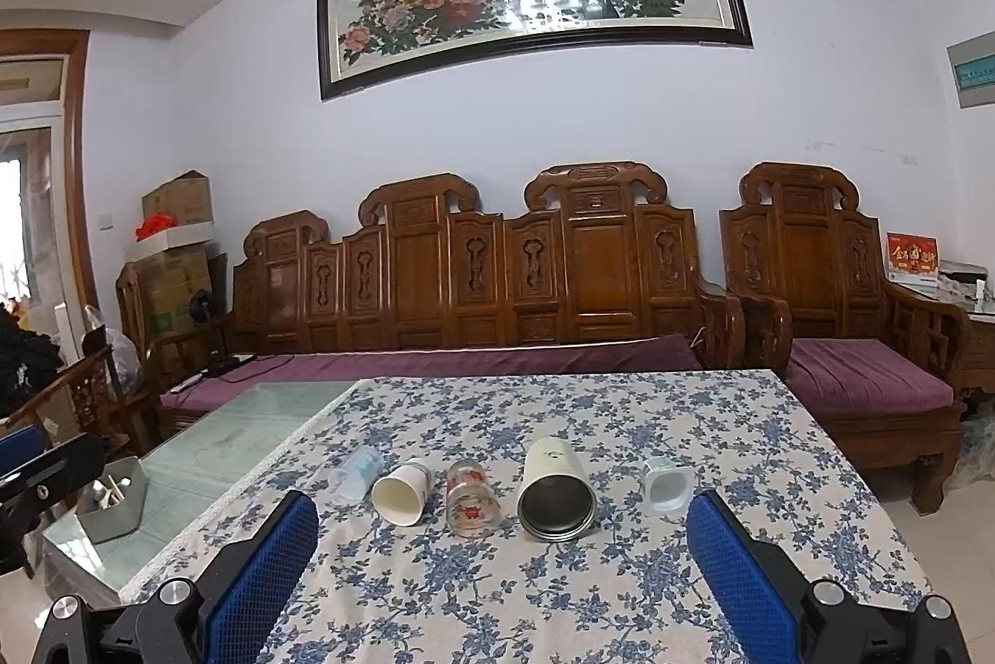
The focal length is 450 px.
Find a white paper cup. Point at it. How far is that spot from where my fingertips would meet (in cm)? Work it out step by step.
Where the fingertips would meet: at (507, 495), depth ≈ 12.9 cm
White paper cup: at (401, 493), depth ≈ 55.3 cm
Forward = object depth − fingertip depth = 55.3 − 12.9 = 42.4 cm
Right of the fingertips ≈ -13.1 cm
Down from the fingertips ≈ 11.9 cm
Total distance = √(forward² + right² + down²) = √(42.4² + (-13.1)² + 11.9²) = 45.9 cm
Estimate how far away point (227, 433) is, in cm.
88.5
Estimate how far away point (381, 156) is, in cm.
171.0
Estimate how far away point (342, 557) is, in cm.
49.9
